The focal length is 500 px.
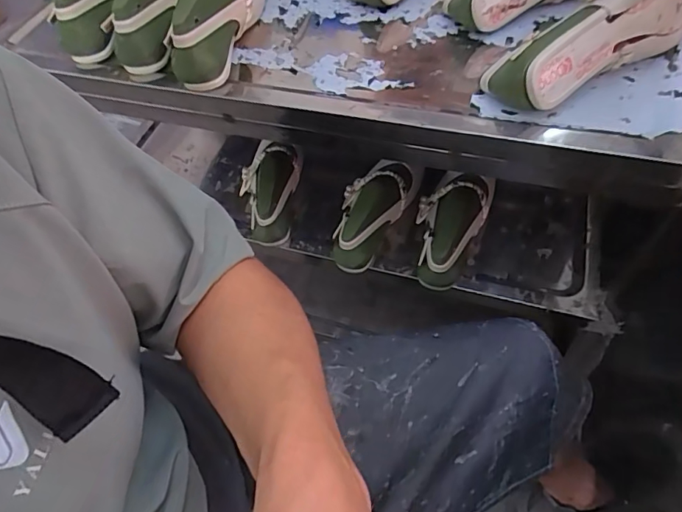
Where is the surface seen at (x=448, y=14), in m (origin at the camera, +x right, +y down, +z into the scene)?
(0.123, -0.277, 0.549)

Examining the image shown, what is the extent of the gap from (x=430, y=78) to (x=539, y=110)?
0.414 feet

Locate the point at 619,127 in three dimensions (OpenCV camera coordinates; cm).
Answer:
(24.5, -11.4, 43.4)

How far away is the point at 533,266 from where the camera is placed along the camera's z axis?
2.260 ft

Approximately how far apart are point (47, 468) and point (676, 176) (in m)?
0.47

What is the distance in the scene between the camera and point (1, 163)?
7.68 inches

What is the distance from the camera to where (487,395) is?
45.7 centimetres

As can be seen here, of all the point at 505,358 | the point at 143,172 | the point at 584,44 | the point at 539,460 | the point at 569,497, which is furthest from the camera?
the point at 569,497

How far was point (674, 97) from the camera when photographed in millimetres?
440

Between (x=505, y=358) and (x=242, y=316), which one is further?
(x=505, y=358)

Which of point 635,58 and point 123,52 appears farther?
point 123,52

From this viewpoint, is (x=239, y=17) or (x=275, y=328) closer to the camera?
(x=275, y=328)

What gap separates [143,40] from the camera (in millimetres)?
516

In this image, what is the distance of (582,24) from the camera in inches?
16.31

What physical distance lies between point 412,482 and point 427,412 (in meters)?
0.06

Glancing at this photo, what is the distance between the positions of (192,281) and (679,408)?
1.02 metres

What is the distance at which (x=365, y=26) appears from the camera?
578 millimetres

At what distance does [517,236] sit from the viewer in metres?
0.73

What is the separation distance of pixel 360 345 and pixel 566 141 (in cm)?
27.4

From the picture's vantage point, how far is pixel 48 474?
0.21m

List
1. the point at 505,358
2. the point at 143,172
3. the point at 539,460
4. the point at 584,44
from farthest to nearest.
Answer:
1. the point at 539,460
2. the point at 505,358
3. the point at 584,44
4. the point at 143,172

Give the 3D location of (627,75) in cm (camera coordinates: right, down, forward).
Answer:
(27.5, -17.4, 46.8)

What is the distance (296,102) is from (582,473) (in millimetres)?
622
